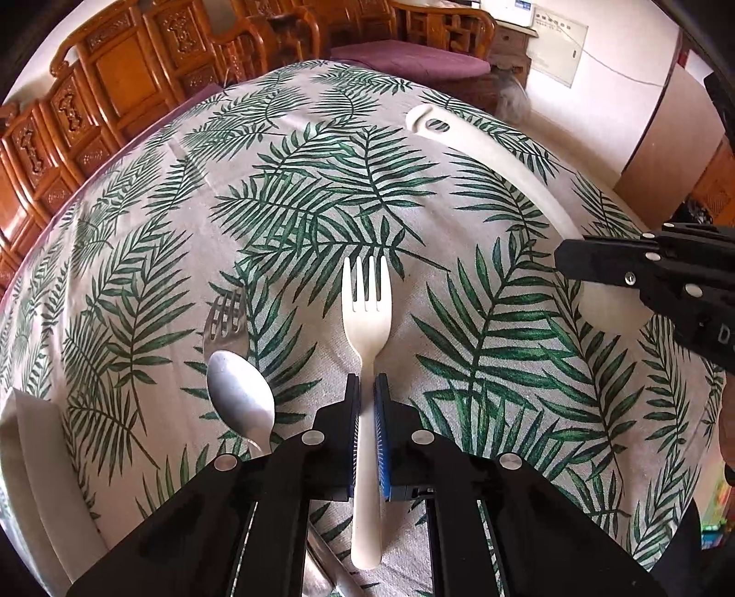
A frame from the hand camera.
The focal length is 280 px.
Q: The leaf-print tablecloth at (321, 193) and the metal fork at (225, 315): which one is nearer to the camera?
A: metal fork
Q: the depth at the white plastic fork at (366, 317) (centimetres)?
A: 14.1
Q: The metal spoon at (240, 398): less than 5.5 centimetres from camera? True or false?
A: false
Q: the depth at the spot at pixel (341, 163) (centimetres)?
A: 20.1
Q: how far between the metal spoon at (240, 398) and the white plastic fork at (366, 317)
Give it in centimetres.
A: 7.2
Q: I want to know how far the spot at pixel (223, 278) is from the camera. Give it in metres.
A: 0.159
